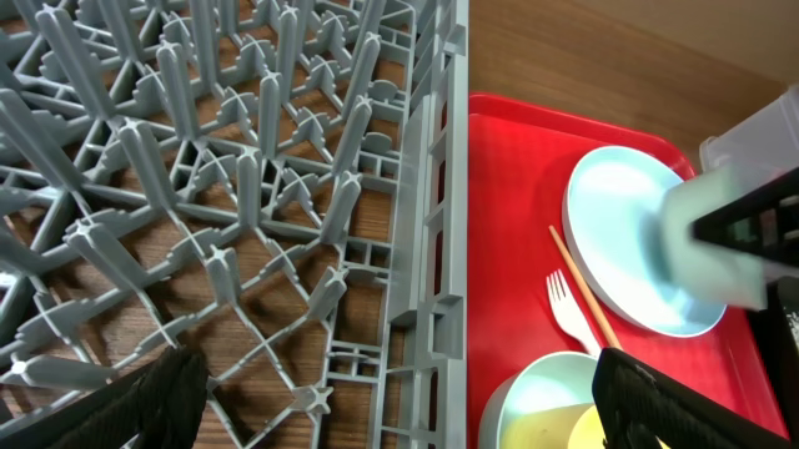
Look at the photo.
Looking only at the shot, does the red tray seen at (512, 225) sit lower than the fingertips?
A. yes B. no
B
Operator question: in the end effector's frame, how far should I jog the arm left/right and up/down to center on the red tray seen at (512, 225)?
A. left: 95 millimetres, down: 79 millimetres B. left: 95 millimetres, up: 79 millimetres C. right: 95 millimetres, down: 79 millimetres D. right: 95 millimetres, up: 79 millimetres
C
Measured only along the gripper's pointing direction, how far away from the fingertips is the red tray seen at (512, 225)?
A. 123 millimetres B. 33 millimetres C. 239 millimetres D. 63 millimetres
C
